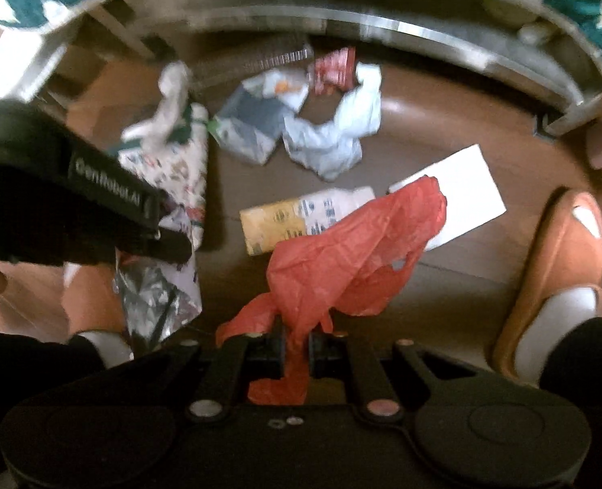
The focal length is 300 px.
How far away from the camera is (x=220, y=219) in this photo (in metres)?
0.34

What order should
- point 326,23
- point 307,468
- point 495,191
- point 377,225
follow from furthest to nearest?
point 495,191 → point 326,23 → point 377,225 → point 307,468

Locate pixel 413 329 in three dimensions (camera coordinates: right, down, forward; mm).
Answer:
(128, 96, 317)

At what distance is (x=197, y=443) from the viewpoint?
44mm

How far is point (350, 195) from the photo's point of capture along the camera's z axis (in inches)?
10.84

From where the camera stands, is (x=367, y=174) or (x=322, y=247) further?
(x=367, y=174)

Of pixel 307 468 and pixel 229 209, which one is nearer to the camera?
pixel 307 468

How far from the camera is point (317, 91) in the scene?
30.9 cm

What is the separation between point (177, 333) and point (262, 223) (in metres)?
0.19

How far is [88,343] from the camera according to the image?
26.5cm

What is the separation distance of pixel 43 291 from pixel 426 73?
27.97 inches

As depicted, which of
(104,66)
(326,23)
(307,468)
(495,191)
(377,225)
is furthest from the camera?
(104,66)

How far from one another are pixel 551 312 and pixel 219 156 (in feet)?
1.37

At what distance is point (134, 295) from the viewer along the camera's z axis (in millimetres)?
199

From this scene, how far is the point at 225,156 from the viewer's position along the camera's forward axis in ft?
1.12

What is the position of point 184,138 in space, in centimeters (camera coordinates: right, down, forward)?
(-13.4, -12.3, 31.5)

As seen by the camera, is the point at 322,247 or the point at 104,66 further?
the point at 104,66

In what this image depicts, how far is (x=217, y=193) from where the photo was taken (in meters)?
0.34

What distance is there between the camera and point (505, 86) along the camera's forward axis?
29.1 centimetres

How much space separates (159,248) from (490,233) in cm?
33.4

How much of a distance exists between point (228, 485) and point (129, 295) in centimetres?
20.2

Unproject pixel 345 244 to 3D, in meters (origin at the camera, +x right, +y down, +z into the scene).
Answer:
(0.019, 0.000, 0.127)

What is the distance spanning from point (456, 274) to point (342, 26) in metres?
0.29
